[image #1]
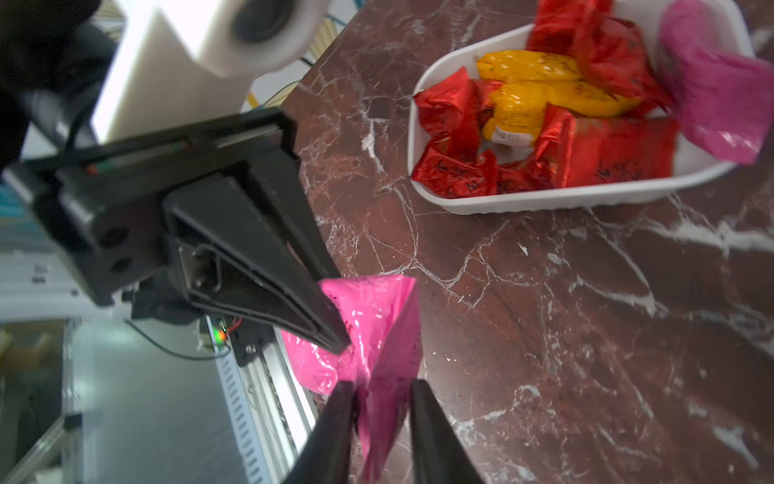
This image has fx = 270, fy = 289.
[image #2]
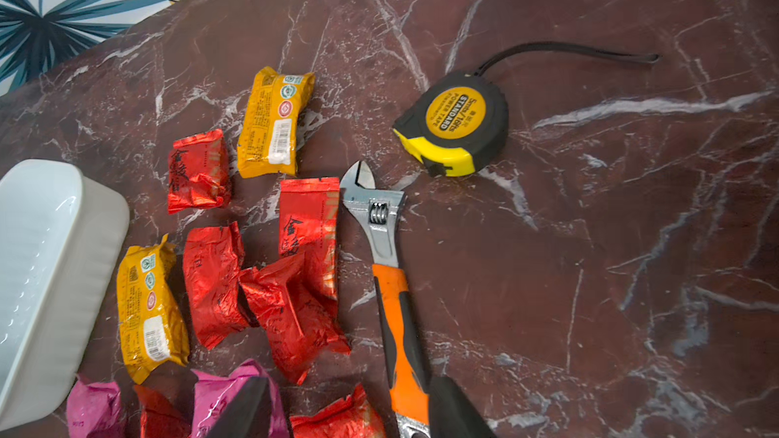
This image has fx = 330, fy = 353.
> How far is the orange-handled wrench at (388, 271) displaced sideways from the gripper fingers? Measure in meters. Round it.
0.03 right
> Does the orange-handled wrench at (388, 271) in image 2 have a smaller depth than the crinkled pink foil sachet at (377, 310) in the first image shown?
No
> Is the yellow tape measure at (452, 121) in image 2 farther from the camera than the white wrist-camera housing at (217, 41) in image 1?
Yes
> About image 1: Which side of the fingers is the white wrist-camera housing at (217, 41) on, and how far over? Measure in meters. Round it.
0.04 left
